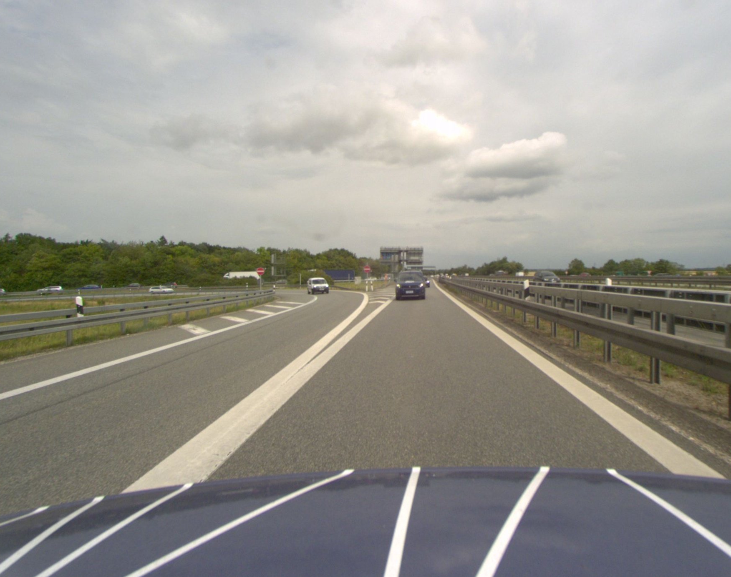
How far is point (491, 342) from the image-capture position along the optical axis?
8.57 meters

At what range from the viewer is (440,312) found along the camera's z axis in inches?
624

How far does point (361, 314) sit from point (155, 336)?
734 centimetres

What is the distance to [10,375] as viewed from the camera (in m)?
8.35

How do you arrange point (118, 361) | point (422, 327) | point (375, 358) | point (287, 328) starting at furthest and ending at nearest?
point (287, 328) > point (422, 327) > point (118, 361) > point (375, 358)

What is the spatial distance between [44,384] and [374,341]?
20.1 feet

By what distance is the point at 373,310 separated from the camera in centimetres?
1788

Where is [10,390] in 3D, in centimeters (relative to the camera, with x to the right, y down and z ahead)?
(-567, 165, 709)

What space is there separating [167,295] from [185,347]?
64873 mm

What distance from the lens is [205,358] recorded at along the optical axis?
29.3 feet

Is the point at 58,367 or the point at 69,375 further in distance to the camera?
the point at 58,367

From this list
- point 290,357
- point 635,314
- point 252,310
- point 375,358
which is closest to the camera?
point 635,314

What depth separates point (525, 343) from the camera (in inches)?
337

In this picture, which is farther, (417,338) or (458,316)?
(458,316)

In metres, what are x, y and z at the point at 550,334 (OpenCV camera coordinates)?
(4.53, 1.12, 8.72)

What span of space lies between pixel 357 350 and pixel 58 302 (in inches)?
3226

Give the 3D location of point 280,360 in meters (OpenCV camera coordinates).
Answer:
(-1.65, 1.45, 8.07)

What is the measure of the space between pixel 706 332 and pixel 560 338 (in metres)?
5.93

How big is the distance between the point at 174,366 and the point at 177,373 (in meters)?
0.80

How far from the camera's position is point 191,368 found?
7.92 m

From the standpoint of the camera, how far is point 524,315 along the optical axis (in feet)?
37.4

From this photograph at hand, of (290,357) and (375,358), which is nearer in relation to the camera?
(375,358)

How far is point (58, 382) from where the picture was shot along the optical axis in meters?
7.49
